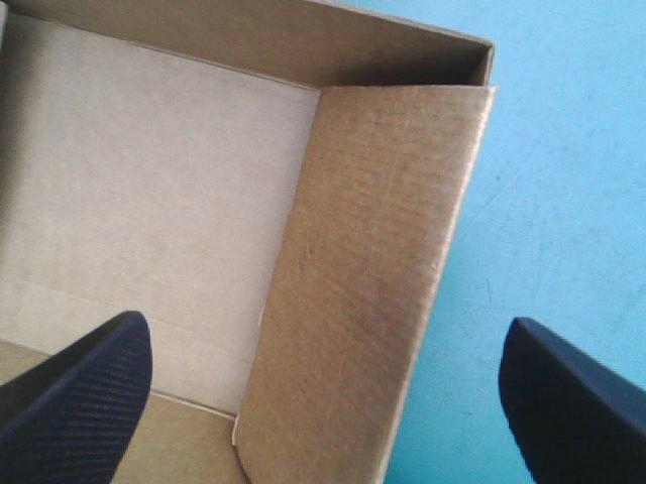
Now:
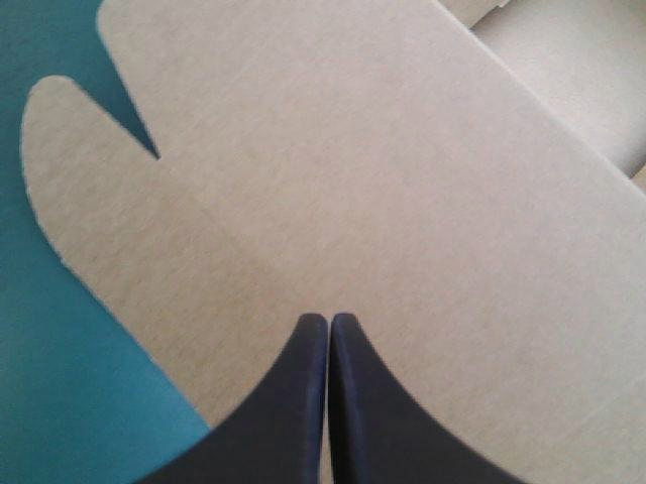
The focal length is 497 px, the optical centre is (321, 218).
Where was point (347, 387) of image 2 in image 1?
on the gripper
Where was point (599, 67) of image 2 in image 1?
out of view
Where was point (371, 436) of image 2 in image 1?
on the gripper
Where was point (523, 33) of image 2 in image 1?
out of view
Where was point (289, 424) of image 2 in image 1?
on the gripper
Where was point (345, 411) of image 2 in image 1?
on the gripper
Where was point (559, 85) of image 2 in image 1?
out of view
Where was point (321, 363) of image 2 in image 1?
on the gripper
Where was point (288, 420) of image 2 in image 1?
on the gripper
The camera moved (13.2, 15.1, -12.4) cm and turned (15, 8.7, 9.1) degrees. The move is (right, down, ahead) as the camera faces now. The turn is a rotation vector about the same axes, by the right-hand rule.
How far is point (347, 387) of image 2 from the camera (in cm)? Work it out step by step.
Same point in image 1: it moves with the camera, so can't triangulate
Depth by eye ~ 8.6 cm
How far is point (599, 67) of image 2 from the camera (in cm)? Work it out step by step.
Same point in image 1: out of view, so can't triangulate
Depth by eye ~ 37.9 cm
